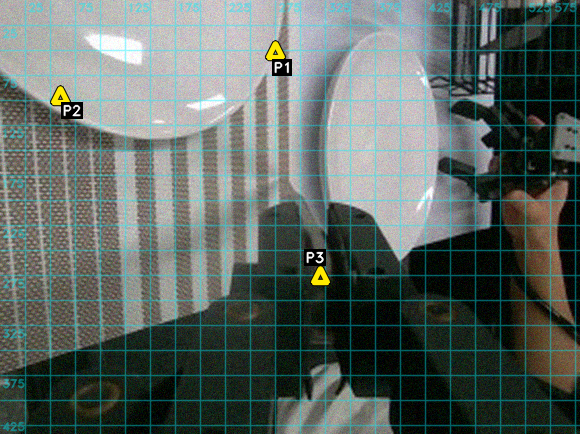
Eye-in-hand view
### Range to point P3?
The camera is separated from point P3 by 3.7 in.

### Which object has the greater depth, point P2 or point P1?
For point P2 versus point P1, the deeper object is point P1.

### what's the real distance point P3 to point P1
Measured point to point, point P3 and point P1 are 9.6 in apart.

